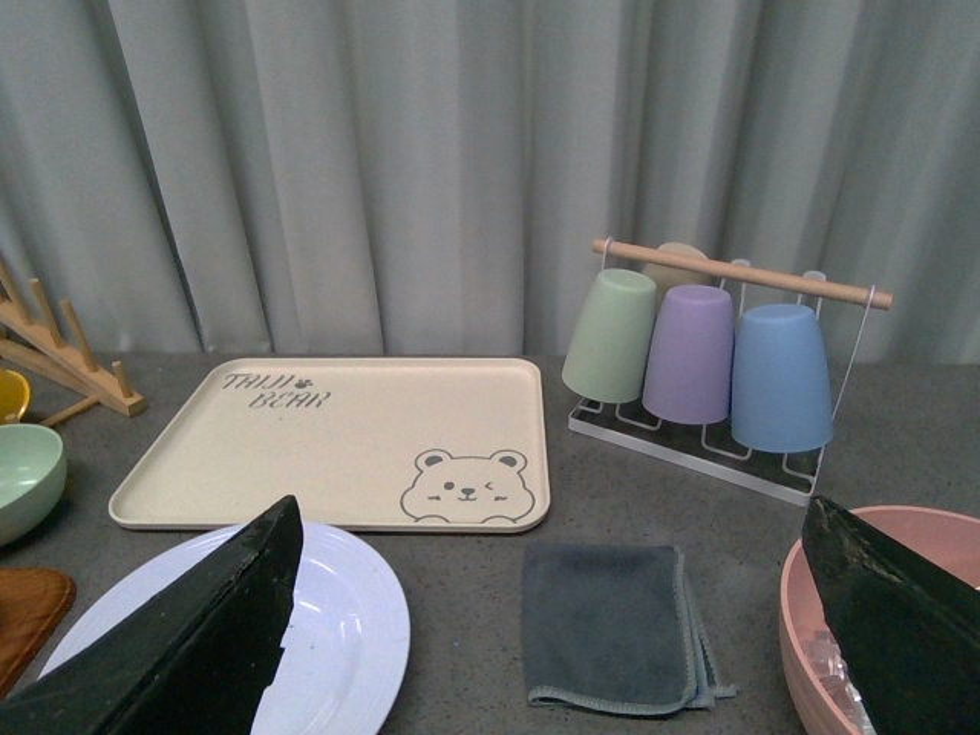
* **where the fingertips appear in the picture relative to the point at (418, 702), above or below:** above
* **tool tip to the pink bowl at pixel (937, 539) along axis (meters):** 0.20
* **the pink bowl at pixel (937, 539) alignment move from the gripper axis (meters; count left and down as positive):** -0.27, 0.21
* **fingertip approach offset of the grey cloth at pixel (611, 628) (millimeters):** 194
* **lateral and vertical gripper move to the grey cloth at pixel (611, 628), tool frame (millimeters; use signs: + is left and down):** -73, 284
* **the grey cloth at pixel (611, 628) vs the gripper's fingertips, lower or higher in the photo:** lower
